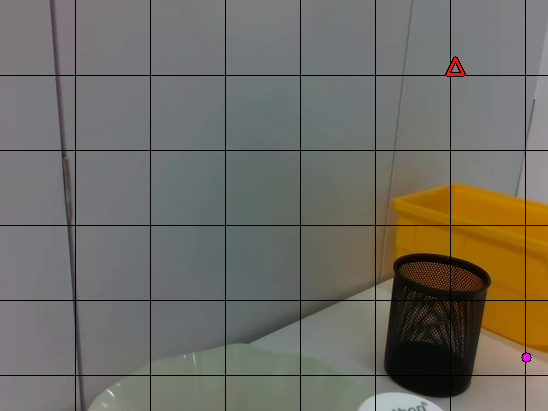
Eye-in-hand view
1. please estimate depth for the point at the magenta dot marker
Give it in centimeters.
That's 54.3 centimeters.
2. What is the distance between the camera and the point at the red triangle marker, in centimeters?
Around 69.9 centimeters.
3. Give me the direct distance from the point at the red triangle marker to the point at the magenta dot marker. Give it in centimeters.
Estimated: 37.1 centimeters.
